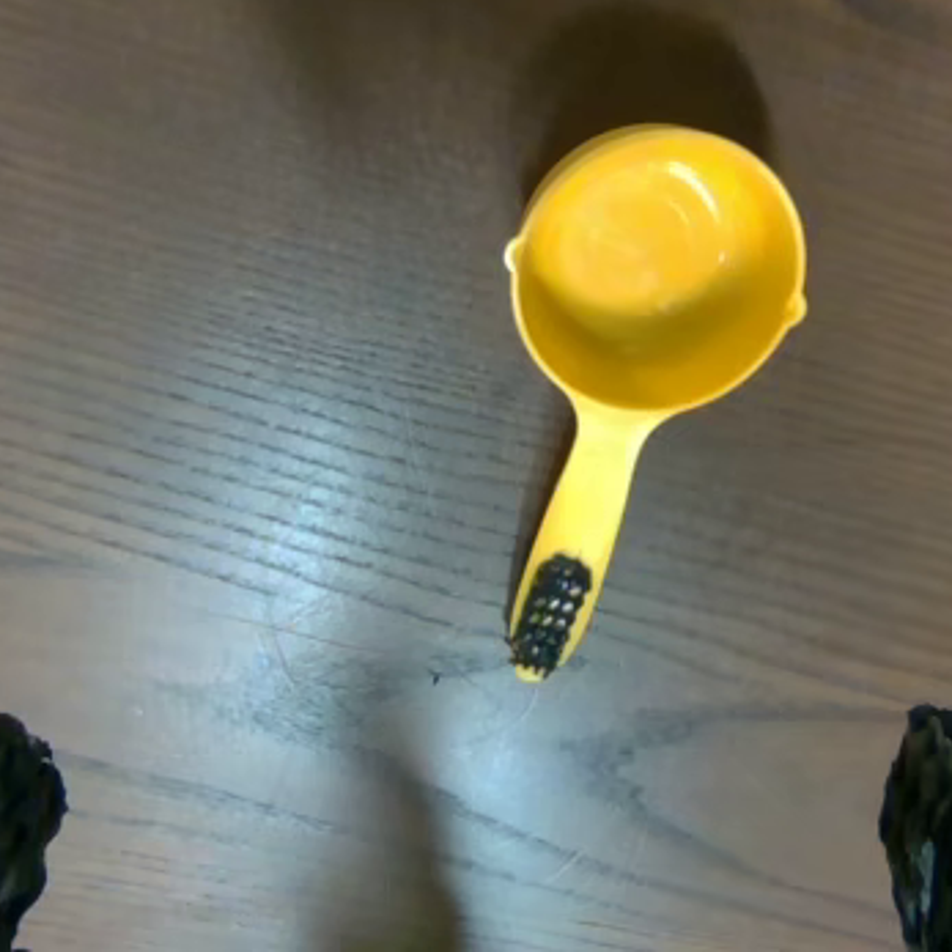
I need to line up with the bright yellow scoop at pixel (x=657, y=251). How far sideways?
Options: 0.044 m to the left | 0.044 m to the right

0.044 m to the right

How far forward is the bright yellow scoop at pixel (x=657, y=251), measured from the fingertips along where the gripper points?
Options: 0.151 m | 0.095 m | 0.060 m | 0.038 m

0.151 m

